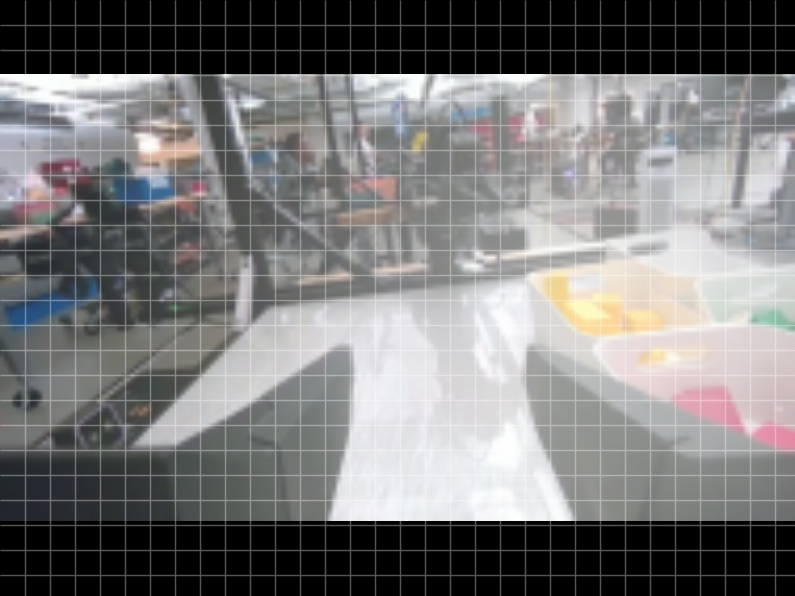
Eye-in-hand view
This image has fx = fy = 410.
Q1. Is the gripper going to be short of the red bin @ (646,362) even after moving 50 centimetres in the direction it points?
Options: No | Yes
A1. No

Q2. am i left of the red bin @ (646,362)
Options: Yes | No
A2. Yes

